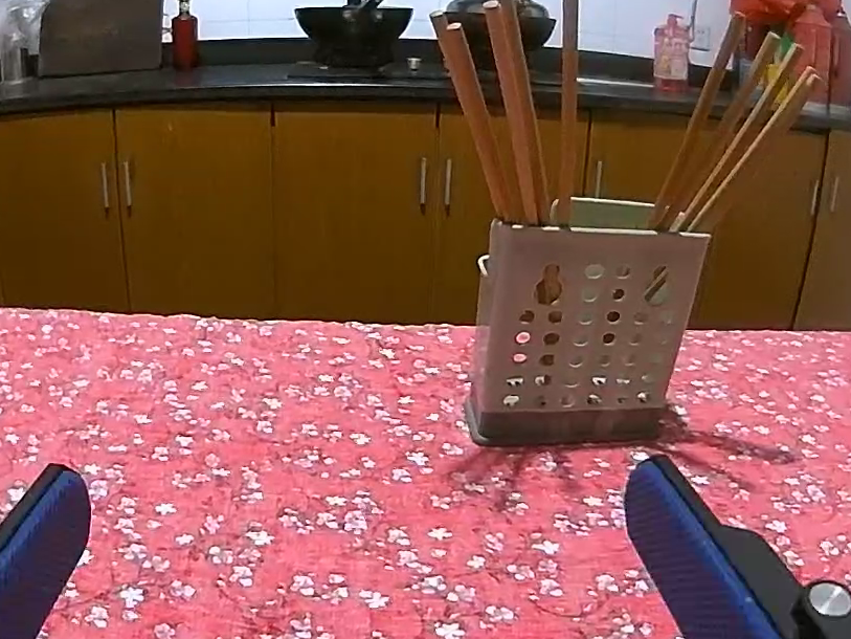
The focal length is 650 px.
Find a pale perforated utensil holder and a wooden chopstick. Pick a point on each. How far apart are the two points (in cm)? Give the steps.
Pale perforated utensil holder: pixel (583, 311), depth ≈ 35.1 cm
Wooden chopstick: pixel (455, 51), depth ≈ 28.1 cm
Offset across the image ≈ 14.7 cm
Depth offset = 35.1 - 28.1 = 7.0 cm
Total distance = √(offset across the image² + depth offset²) = √(14.7² + 7.0²) = 16.3 cm
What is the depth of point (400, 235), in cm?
152.6
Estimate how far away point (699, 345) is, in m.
0.51
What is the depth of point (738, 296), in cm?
163.3
